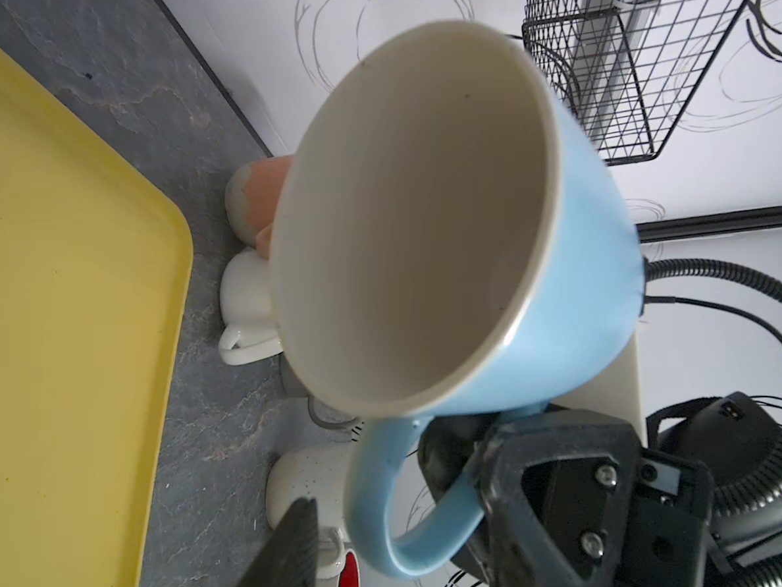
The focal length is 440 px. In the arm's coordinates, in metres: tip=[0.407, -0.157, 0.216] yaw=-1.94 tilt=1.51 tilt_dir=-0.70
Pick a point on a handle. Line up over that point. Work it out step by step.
Handle: at (372, 518)
Where the gripper would land: (379, 521)
Gap right in the image ≈ -0.003 m
Gap up in the image ≈ -0.001 m
Image right, in the arm's axes = (cos(yaw), sin(yaw)) = (cos(-1.94), sin(-1.94)) = (-0.361, -0.933)
Image up, in the arm's axes = (-sin(yaw), cos(yaw)) = (0.933, -0.361)
Move = gap right × image right + gap up × image up = -0.003 × (-0.361, -0.933) + (-0.001) × (0.933, -0.361) = (0.000, 0.003) m
Goal = tip + move = (0.407, -0.157) + (0.000, 0.003) = (0.407, -0.154) m
Length of the move = √(0.000² + 0.003²) = 0.003 m
Lined up to begin with (within 0.02 m)? 0.003 < 0.02, so yes
